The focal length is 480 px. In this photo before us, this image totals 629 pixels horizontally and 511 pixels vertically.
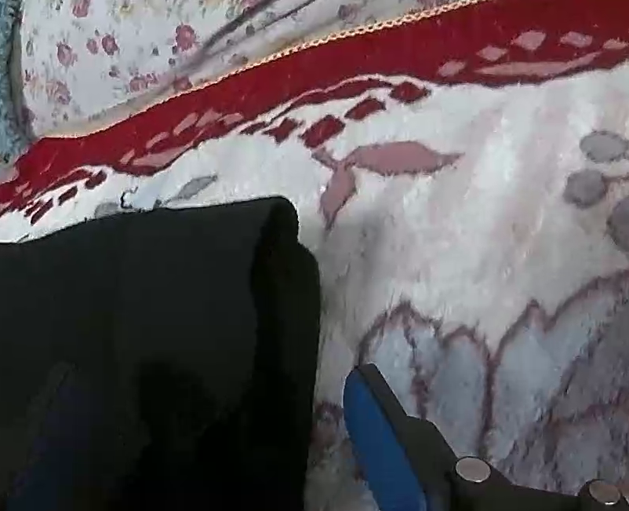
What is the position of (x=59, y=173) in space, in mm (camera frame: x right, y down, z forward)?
(-263, -87, 449)

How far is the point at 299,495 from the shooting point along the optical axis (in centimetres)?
14.9

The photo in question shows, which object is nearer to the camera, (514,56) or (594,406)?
(594,406)

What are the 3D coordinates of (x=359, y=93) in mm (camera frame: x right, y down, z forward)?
(32, -102, 296)

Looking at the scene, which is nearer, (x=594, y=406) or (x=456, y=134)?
(x=594, y=406)

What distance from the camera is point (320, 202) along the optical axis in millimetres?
240

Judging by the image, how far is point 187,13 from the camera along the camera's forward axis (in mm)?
390

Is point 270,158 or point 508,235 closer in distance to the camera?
point 508,235

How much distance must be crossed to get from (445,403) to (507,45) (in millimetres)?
234

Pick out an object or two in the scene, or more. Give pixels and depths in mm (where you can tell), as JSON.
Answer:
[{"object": "blanket", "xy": [594, 242], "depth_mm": 167}, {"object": "pants", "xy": [141, 359]}]

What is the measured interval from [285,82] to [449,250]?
225mm

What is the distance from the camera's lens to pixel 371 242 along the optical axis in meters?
0.21

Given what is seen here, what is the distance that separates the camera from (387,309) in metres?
0.19

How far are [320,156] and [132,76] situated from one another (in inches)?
11.35

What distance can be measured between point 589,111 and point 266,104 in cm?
22.3

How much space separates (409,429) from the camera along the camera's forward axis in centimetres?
9.1

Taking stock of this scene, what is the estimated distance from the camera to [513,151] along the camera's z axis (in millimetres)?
211

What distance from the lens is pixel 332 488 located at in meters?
0.15
